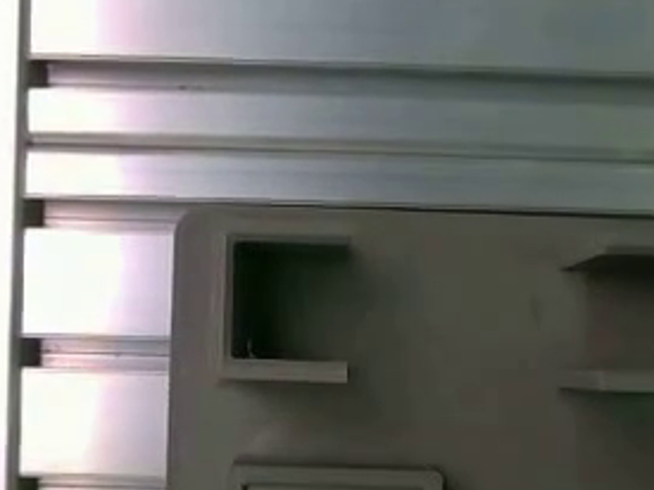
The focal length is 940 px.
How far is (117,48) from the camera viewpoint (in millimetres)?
277

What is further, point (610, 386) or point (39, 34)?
point (39, 34)

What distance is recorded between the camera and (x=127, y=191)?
0.27 meters

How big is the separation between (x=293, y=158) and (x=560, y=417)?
0.10 metres

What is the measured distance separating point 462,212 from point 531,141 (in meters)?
0.03

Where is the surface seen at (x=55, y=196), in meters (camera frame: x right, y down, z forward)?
(-0.078, -0.014, 0.272)

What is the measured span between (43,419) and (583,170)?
17.1 centimetres

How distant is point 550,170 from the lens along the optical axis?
0.909 ft

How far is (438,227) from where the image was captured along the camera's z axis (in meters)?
0.27

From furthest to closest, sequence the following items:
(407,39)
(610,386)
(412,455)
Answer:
(407,39)
(412,455)
(610,386)

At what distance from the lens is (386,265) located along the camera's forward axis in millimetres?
265

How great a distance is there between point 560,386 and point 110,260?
0.13 meters

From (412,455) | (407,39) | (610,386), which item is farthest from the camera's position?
(407,39)

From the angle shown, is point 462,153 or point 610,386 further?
point 462,153

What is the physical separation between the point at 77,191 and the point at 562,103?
5.59 inches

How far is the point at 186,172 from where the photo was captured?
274mm

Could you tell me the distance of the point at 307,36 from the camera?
27.9cm

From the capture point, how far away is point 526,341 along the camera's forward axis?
0.865ft

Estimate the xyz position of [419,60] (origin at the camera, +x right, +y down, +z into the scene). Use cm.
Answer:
(2.7, -5.2, 27.9)

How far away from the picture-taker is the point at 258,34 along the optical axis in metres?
0.28

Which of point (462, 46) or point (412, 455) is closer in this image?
point (412, 455)

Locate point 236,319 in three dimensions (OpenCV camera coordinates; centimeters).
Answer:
(-2.2, 1.9, 23.1)

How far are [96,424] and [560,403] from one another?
0.13 m
